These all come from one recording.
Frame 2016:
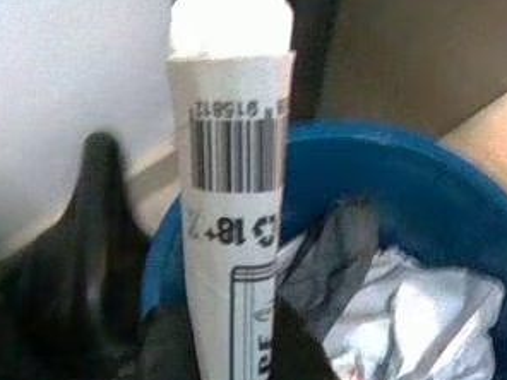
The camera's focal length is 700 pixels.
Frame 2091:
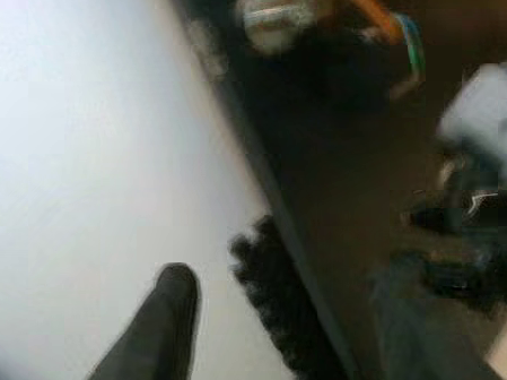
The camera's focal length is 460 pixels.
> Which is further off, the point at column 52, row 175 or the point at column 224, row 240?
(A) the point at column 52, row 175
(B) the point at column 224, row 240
B
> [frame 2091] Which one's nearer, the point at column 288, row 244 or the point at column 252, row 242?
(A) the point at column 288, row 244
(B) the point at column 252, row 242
A
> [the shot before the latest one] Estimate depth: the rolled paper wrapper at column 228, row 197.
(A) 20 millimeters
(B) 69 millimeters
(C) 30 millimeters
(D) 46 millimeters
B
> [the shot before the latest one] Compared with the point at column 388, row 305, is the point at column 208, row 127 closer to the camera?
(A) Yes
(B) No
A
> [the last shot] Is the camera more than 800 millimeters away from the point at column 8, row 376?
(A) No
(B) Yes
A
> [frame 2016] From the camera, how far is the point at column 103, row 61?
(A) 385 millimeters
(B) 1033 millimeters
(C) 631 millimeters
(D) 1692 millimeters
C
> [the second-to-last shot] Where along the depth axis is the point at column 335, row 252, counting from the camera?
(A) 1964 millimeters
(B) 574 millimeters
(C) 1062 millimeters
B
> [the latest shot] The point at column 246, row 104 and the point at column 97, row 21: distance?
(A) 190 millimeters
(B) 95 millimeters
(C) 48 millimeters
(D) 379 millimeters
A
